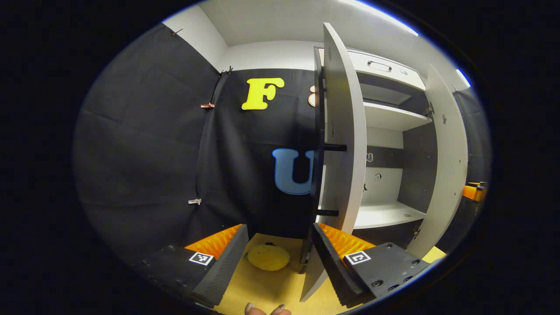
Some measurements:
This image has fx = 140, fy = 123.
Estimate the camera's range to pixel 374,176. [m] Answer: 0.587 m
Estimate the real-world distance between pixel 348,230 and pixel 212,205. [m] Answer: 0.936 m
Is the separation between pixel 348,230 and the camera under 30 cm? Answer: yes
